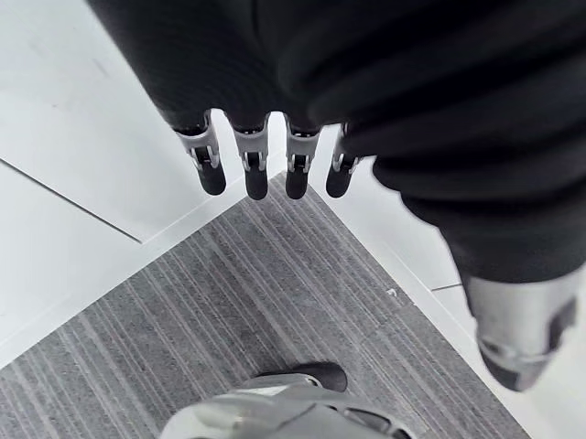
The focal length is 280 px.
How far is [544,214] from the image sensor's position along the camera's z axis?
0.260 feet

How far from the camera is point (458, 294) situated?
0.429 metres

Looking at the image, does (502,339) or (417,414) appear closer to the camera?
(502,339)

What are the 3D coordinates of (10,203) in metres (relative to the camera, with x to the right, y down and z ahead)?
(-0.272, -0.021, 0.254)

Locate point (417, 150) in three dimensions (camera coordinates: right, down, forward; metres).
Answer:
(0.035, -0.023, 0.083)

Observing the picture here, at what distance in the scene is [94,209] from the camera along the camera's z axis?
0.341m

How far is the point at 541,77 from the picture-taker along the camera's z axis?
0.165 ft

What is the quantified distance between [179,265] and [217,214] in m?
0.140

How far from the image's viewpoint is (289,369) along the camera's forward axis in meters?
0.570

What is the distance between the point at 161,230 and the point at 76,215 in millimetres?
181

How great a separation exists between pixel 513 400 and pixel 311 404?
0.525 m

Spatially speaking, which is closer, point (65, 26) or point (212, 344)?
point (65, 26)

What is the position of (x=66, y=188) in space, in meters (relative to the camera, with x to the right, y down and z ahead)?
(-0.243, -0.038, 0.284)

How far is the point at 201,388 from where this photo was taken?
55.3cm

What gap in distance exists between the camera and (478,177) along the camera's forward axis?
8.0 cm

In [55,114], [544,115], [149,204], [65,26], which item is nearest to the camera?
[544,115]

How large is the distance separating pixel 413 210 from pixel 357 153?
3.2 centimetres

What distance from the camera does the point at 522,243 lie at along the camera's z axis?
0.083 meters

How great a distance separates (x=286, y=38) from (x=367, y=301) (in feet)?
1.980

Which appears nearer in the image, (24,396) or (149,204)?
(149,204)

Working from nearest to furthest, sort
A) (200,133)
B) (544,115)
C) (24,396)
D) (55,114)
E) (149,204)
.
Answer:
(544,115)
(200,133)
(55,114)
(149,204)
(24,396)

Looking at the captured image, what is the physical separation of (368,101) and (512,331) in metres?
0.109

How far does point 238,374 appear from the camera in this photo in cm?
56.2
